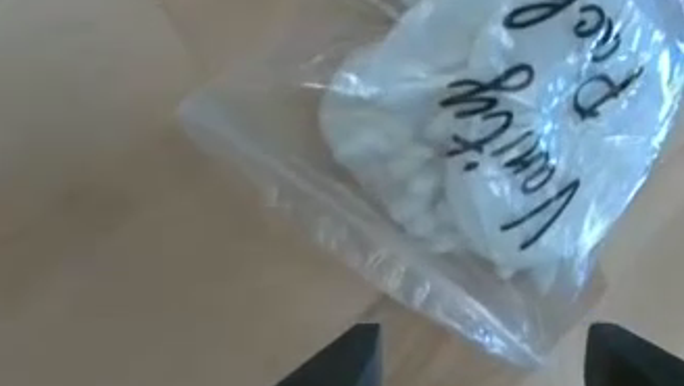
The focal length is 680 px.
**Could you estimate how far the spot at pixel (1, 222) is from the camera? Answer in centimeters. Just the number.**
11.4

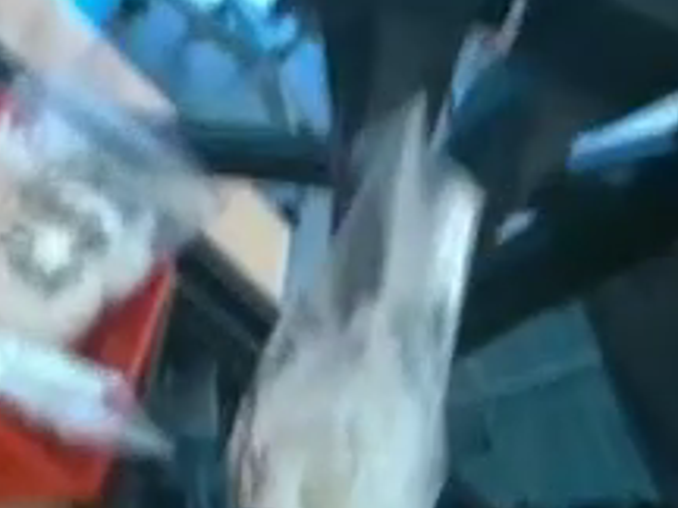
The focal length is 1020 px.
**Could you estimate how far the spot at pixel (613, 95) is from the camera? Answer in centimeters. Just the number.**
19.7

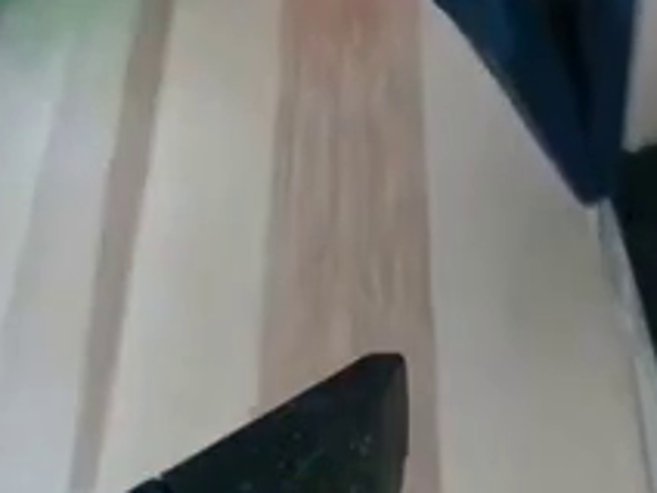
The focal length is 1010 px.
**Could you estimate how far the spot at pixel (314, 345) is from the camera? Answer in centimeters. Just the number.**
24.2

